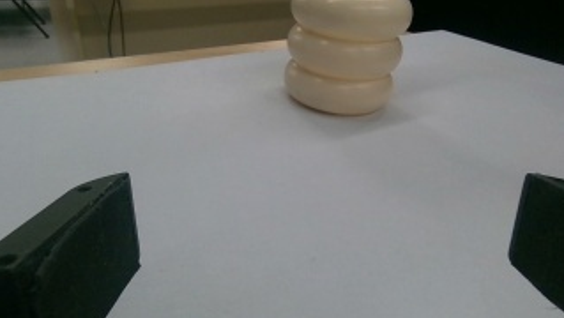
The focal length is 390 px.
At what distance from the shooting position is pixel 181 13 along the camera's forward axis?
1538 mm

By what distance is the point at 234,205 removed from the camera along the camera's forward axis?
227 millimetres

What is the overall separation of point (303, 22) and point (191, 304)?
9.61 inches

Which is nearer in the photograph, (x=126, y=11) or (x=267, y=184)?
(x=267, y=184)

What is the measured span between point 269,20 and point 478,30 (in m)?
1.084

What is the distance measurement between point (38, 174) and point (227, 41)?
1.550 m

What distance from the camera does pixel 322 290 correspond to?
0.179 meters

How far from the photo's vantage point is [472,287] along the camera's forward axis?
0.617 feet

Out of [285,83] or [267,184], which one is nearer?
[267,184]

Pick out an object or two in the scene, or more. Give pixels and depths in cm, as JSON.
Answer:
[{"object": "cup", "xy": [349, 48], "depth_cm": 31.5}]

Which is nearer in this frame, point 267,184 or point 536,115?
point 267,184

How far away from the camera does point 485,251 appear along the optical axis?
0.211 m

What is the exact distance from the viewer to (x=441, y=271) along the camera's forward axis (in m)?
0.196

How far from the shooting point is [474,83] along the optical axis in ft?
1.522

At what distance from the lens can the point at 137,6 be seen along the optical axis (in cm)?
144.8

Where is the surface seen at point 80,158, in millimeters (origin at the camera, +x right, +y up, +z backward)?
(-134, 0, -255)

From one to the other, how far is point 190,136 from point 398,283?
184 millimetres

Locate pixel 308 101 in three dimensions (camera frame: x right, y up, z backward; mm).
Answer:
(24, 51, -346)
